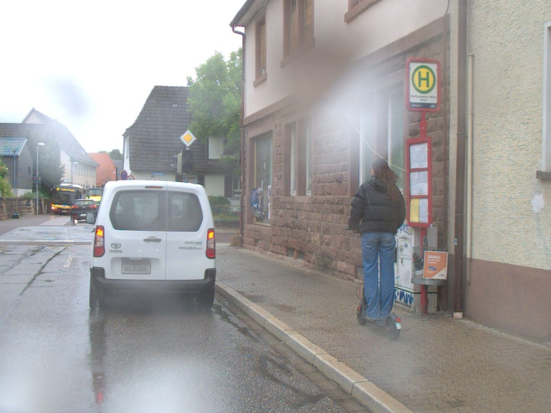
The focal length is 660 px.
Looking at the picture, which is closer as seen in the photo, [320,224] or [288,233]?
[320,224]

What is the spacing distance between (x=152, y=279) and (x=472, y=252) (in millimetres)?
4110

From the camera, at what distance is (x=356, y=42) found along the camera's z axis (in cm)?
1154

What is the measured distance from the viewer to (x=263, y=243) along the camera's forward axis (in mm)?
17635

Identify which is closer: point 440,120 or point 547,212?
point 547,212

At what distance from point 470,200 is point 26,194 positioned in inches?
2306

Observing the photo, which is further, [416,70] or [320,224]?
[320,224]

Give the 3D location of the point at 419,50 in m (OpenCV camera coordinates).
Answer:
(2.02, -2.10, 9.34)

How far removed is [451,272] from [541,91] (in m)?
2.36

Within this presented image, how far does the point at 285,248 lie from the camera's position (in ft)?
51.2

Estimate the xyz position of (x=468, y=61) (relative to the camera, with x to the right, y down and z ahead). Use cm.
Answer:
(228, -164, 785)

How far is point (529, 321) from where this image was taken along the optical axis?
6.86m

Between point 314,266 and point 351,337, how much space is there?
647 centimetres

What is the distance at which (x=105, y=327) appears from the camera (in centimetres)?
850

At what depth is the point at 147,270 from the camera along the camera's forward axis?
8.74m

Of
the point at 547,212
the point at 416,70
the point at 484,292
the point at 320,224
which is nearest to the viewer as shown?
the point at 547,212

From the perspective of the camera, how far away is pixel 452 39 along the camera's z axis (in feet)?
27.6

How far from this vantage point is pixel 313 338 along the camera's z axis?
7.12 meters

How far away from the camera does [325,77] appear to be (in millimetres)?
13029

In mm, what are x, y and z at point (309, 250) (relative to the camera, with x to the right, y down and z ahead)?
(718, 885, 13899)

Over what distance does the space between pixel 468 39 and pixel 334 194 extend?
5202 mm

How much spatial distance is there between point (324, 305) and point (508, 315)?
9.14ft

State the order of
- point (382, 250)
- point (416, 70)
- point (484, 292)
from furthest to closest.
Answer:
point (416, 70) > point (484, 292) > point (382, 250)
